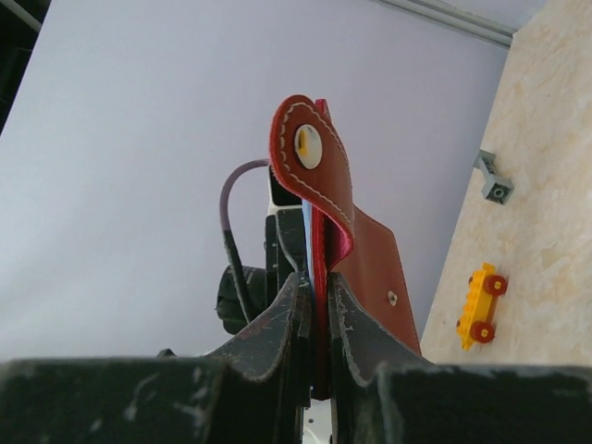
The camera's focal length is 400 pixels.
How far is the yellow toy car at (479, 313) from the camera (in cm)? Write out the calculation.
Real size ≈ 11.4 cm
Edge pixels: (470, 347), (493, 265)
Apparent size = √((493 − 470)² + (347 − 265)²) = 85 px
Depth = focal length × real size / apparent size = 400 × 11.4 / 85 = 53.6 cm
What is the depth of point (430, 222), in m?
0.834
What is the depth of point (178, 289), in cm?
79.9
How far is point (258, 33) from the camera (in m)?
0.830
